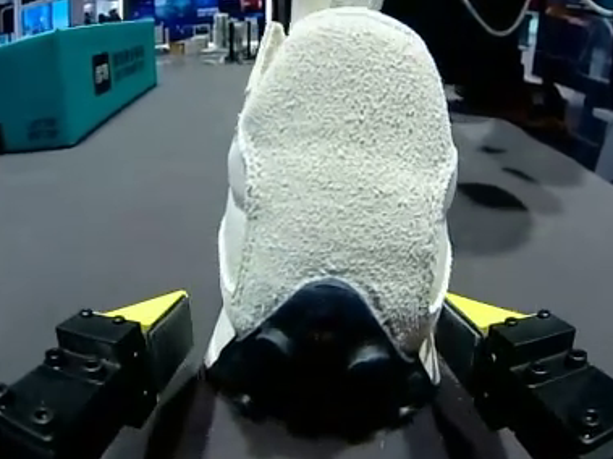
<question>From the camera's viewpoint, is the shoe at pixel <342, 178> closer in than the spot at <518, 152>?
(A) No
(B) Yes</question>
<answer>B</answer>
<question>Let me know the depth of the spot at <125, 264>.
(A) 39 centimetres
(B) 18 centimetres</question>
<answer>B</answer>
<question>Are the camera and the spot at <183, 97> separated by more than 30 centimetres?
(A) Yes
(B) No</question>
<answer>A</answer>
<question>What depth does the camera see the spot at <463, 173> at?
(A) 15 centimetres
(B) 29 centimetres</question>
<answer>B</answer>
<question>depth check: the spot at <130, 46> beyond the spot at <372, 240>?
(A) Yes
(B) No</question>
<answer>A</answer>
